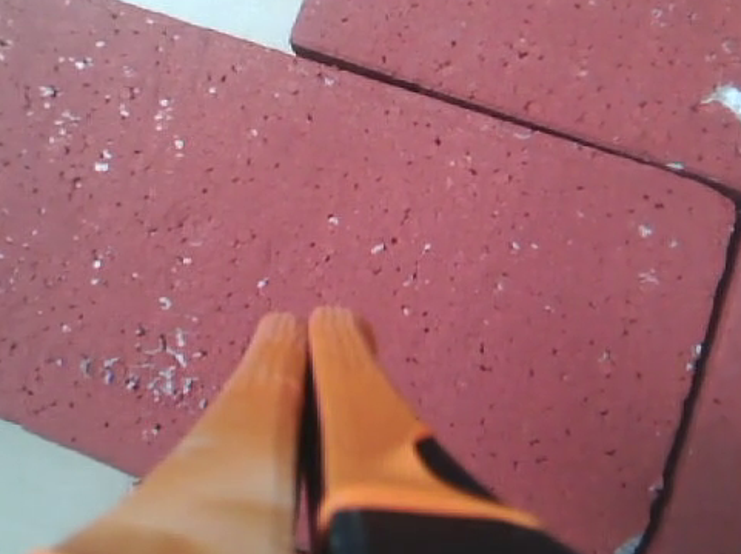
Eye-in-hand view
Relative to the gripper, is the brick at (90,182) on the left? Reply YES or NO. YES
Along the gripper's pointing direction, how far is the fingertip plane from the brick at (90,182)? Use cm. 9.5
